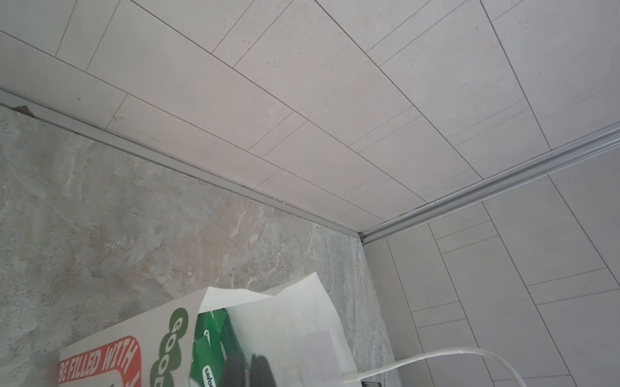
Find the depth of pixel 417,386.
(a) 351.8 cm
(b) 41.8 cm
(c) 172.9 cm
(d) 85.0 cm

(d) 85.0 cm

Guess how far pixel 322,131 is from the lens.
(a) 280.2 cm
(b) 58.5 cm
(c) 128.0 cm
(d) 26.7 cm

(b) 58.5 cm

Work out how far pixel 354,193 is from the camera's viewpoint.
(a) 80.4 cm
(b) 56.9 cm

(a) 80.4 cm

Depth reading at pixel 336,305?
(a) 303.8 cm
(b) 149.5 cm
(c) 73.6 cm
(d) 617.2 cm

(c) 73.6 cm

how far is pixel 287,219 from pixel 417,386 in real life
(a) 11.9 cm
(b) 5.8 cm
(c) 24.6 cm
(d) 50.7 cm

(d) 50.7 cm

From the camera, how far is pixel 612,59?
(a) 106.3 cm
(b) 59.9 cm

(b) 59.9 cm

